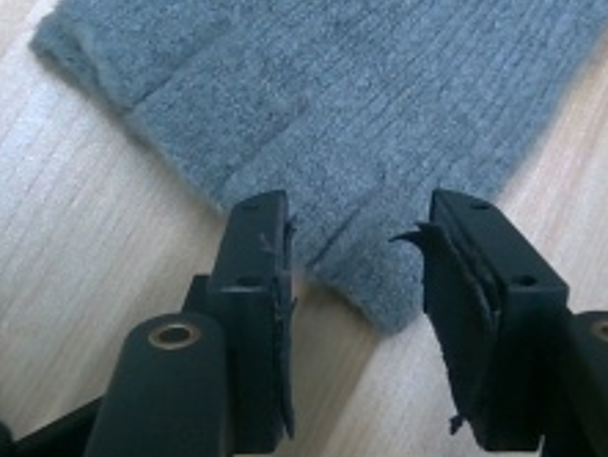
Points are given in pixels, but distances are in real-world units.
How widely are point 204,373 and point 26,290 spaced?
68 mm

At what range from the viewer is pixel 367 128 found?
12.1 cm

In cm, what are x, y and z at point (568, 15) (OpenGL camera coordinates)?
(6.5, 5.3, -14.7)

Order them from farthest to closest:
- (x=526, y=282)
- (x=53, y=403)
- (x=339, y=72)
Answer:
(x=339, y=72), (x=53, y=403), (x=526, y=282)

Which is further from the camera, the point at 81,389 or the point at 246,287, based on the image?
the point at 81,389

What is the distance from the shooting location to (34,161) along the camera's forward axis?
0.125m

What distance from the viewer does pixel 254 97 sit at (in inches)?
5.21

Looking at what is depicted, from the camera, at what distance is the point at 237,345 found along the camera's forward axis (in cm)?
7.8

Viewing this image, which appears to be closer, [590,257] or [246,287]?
[246,287]

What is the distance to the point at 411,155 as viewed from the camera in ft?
0.398

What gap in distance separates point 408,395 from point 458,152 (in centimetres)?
5.4

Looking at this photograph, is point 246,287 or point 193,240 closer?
point 246,287

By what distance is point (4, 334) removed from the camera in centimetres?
11.7

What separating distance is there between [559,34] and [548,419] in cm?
10.4

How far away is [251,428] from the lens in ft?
0.264

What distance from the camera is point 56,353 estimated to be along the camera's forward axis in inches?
4.63

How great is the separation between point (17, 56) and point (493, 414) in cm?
11.8

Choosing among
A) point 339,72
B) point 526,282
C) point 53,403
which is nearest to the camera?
point 526,282

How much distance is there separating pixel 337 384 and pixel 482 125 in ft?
0.221

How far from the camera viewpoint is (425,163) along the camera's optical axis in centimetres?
12.2

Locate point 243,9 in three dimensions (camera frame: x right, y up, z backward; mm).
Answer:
(-14, 49, -137)

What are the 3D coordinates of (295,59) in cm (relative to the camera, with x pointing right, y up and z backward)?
(-0.2, 3.8, -13.5)
